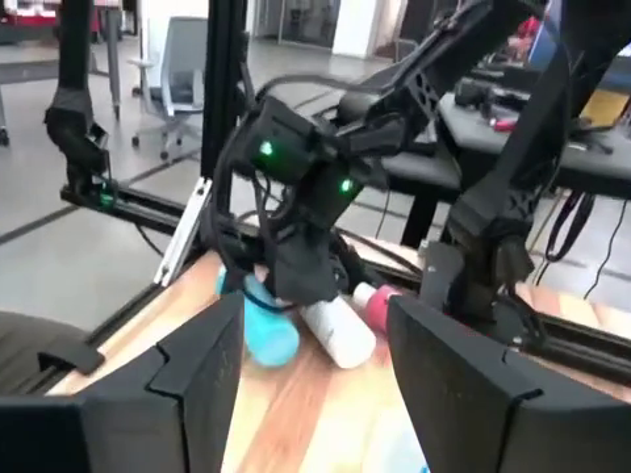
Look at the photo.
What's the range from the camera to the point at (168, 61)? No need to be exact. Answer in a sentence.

Relative to the camera, the point at (168, 61) sits at a depth of 2.9 m.

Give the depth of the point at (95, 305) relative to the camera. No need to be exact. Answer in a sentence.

Seen from the camera, the point at (95, 305) lies at a depth of 1.6 m.

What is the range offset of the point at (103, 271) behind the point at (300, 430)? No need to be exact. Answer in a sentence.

The depth gap between the point at (300, 430) and the farther point at (103, 271) is 1.4 m.

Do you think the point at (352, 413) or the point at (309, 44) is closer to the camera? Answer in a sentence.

From the camera's viewpoint, the closer of the point at (352, 413) and the point at (309, 44) is the point at (352, 413).

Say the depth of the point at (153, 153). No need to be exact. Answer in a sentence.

The camera's distance to the point at (153, 153) comes out to 3.2 m.

